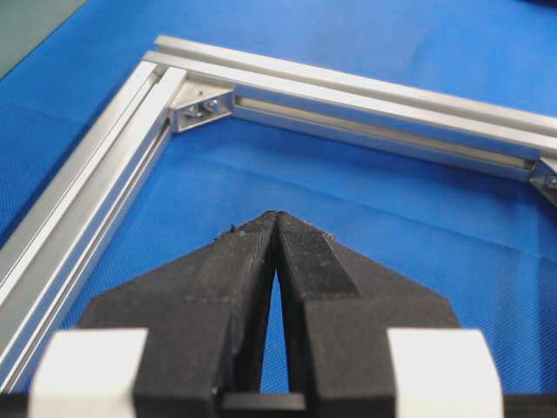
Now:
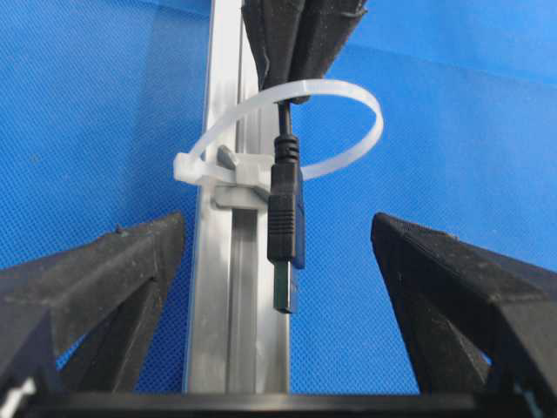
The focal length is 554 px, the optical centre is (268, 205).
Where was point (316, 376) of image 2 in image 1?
out of view
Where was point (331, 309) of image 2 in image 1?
out of view
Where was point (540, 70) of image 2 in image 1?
out of view
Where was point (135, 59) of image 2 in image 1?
[528, 306]
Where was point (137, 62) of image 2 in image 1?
[530, 309]
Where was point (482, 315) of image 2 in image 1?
on the gripper
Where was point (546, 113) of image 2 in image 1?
out of view
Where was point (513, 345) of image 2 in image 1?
on the gripper
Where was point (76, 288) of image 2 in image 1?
on the gripper
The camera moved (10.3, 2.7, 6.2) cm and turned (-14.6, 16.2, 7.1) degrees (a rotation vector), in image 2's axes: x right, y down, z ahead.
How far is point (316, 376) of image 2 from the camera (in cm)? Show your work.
In image 1: out of view, so can't triangulate
Estimated depth ≈ 18.7 cm
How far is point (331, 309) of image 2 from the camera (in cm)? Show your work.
In image 1: out of view, so can't triangulate
Estimated depth ≈ 20.0 cm
